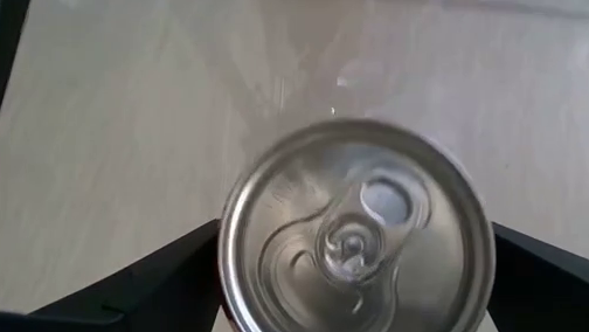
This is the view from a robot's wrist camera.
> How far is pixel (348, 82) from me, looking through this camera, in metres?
0.219 metres
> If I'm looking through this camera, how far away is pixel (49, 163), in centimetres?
23.2 centimetres
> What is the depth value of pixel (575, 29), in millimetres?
208 millimetres
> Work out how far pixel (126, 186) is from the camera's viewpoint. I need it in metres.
0.221 metres
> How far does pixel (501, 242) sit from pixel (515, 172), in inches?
5.0 inches
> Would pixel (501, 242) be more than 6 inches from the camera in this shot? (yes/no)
no
